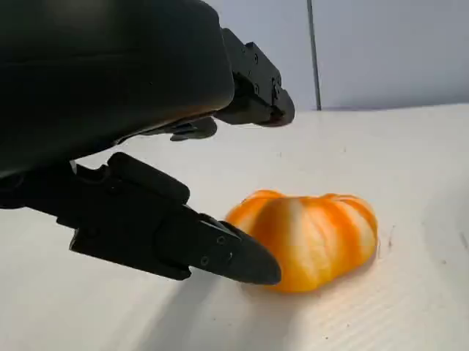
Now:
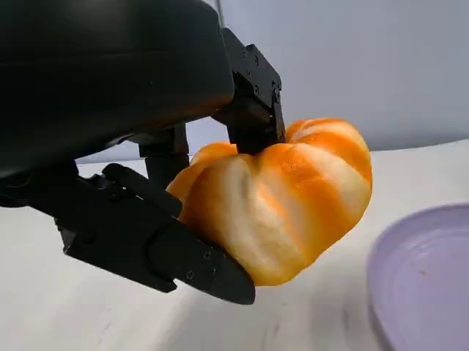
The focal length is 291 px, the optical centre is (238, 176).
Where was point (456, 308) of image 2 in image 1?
out of view
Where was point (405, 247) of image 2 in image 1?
out of view
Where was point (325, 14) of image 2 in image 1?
out of view
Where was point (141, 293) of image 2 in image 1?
hidden
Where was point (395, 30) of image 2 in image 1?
out of view
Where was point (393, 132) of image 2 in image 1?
out of view
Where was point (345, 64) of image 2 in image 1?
[433, 14]
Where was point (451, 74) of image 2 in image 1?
out of view
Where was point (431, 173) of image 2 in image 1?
out of view
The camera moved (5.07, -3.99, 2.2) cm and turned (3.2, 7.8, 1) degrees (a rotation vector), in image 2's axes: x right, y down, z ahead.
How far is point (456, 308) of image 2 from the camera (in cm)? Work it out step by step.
Same point in image 1: out of view, so can't triangulate
Estimated depth ≈ 18.1 cm
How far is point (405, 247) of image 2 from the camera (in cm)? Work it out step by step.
Same point in image 1: out of view, so can't triangulate
Estimated depth ≈ 23.4 cm
